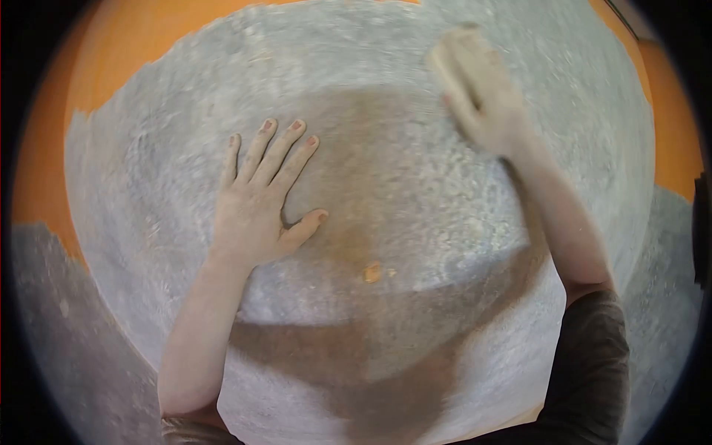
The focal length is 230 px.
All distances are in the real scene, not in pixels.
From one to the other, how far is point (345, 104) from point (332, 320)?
29.4 centimetres

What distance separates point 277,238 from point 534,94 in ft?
1.306

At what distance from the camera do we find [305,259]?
11.09 inches

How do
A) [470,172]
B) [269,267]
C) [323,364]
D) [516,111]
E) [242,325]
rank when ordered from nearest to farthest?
[516,111] → [470,172] → [269,267] → [242,325] → [323,364]

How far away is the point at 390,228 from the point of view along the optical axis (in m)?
0.274

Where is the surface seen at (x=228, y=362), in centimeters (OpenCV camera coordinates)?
(-28.5, 28.2, 36.9)

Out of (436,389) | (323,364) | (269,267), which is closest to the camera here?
(269,267)

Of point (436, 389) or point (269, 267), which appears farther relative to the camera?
point (436, 389)

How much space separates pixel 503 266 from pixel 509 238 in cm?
5.1

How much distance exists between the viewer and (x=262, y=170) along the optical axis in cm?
21.5

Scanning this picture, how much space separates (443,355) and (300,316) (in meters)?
0.298

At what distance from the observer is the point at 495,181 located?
10.28 inches

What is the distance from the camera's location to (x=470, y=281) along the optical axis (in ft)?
1.052

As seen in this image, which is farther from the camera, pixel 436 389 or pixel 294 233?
pixel 436 389

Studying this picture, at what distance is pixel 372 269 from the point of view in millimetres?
296

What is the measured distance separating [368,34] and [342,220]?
0.736 feet

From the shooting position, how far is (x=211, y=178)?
8.96 inches

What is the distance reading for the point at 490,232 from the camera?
0.950ft

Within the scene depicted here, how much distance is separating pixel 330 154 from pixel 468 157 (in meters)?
0.164

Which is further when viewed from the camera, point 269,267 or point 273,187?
point 269,267

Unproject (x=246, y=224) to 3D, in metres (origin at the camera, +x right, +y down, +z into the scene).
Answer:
(-0.119, -0.007, 0.217)

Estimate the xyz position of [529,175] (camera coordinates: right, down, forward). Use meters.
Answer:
(0.188, -0.063, 0.199)

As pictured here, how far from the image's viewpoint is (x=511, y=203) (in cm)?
27.7
